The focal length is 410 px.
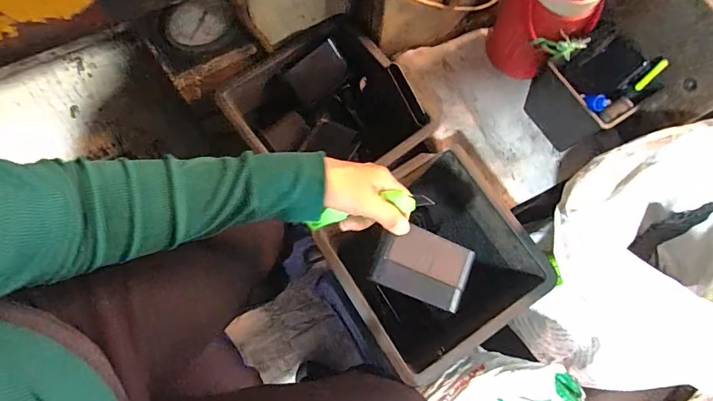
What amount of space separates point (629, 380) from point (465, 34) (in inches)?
28.99

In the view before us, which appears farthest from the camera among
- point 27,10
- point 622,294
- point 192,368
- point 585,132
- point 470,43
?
point 470,43

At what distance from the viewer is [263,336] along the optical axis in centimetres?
100.9

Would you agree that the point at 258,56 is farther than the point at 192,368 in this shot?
Yes

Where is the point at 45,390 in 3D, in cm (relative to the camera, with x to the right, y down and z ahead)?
(-22.9, 14.0, 30.4)

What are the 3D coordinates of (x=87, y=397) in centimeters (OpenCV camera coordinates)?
(-21.4, 15.7, 32.9)

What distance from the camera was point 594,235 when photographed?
1.823ft

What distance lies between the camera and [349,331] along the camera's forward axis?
3.248 feet

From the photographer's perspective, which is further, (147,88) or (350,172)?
(147,88)

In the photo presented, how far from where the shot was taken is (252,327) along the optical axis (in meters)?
1.016

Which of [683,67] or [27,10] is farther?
[683,67]

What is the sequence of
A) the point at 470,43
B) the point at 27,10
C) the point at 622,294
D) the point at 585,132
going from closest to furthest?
the point at 27,10
the point at 622,294
the point at 585,132
the point at 470,43

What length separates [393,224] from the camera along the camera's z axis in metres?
0.414

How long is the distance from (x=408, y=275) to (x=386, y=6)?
407 mm

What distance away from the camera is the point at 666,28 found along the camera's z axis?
568 mm

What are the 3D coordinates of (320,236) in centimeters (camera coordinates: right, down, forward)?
(-5.1, 5.1, 57.8)

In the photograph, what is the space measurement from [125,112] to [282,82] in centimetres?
35.8

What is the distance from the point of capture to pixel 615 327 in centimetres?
67.3

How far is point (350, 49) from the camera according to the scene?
678mm

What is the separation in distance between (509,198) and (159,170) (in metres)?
0.519

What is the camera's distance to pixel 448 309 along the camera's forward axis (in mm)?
441

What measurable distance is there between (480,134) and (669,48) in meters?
0.274

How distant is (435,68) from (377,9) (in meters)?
0.165
